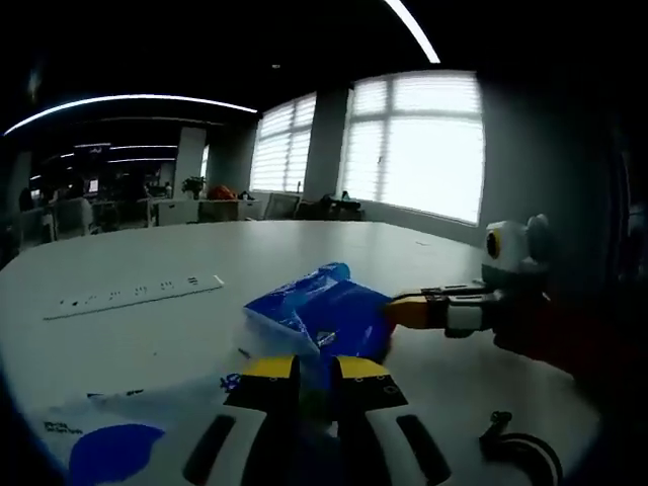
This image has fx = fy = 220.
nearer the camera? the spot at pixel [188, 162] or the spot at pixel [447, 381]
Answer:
the spot at pixel [447, 381]
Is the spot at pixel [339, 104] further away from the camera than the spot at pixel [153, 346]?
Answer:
yes
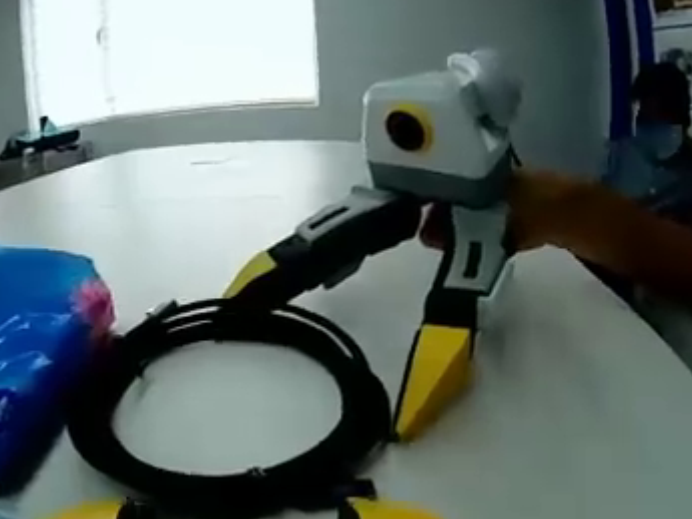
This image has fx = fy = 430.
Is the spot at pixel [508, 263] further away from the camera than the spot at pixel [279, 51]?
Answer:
no
